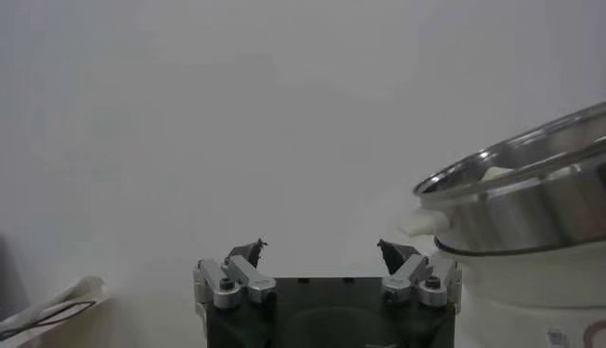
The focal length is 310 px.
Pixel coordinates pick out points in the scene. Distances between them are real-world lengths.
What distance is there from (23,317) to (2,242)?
0.693 feet

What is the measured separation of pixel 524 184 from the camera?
0.278 metres

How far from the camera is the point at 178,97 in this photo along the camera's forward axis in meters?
0.645

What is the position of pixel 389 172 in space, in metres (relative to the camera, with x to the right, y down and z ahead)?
(0.170, -0.005, 0.622)

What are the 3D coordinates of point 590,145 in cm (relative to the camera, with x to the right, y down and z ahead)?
(23.1, -2.4, 24.9)

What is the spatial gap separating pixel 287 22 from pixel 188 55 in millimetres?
212

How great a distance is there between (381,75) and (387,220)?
29.0 cm

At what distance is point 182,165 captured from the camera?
2.147ft

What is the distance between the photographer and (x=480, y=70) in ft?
1.912

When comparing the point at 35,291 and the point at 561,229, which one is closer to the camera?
the point at 561,229

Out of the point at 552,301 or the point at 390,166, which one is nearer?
the point at 552,301

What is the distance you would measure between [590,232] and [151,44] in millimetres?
744

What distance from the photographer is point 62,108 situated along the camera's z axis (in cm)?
66.7

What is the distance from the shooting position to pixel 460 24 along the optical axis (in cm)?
57.7

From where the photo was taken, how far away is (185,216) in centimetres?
66.1

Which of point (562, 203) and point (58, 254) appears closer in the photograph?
point (562, 203)

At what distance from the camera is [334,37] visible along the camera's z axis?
0.604 m

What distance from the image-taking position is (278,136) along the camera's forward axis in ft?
2.080

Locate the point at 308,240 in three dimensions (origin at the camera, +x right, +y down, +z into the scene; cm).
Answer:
(0.8, 13.6, 65.0)

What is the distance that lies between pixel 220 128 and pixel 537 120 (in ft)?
2.037

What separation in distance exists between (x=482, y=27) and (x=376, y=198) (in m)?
0.375
